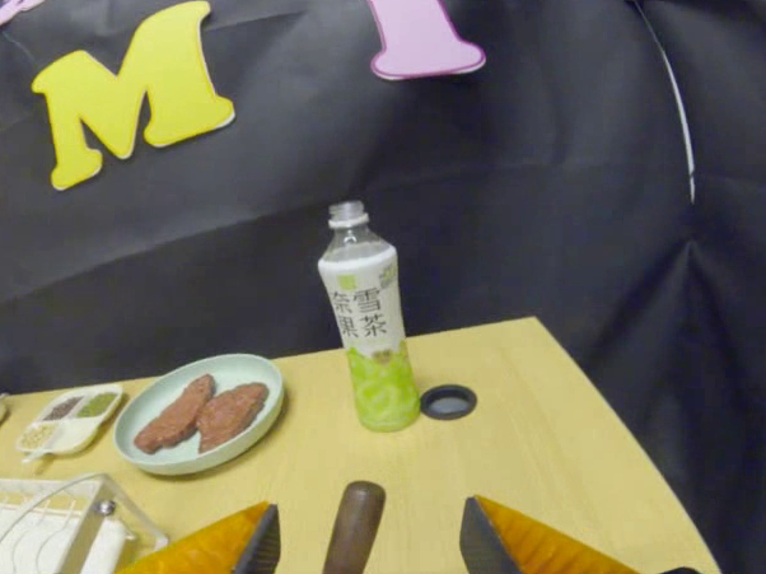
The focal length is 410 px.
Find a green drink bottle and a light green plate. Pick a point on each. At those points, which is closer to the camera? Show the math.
Green drink bottle: pixel (362, 259), depth ≈ 28.4 cm
Light green plate: pixel (237, 367), depth ≈ 50.4 cm
Compare the depths: 28.4 < 50.4
Answer: green drink bottle
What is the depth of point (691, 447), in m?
0.601
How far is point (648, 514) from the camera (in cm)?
21.6
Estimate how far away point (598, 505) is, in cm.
23.9
